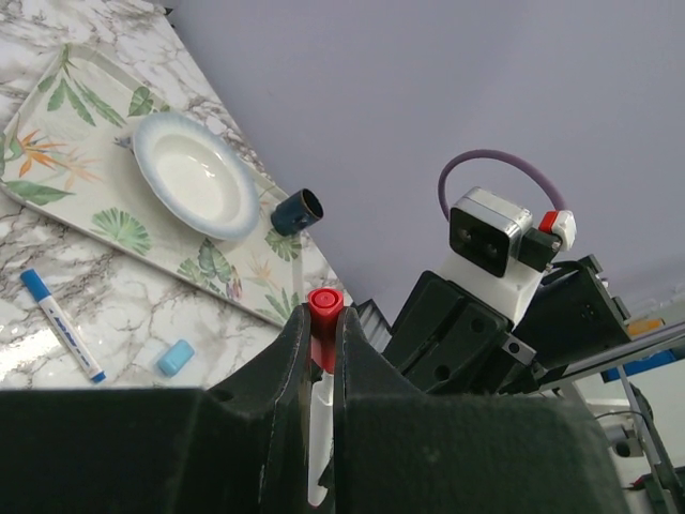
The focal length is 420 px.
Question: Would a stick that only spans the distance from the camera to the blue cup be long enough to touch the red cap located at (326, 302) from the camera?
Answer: Yes

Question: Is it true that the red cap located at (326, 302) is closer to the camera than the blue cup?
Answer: Yes

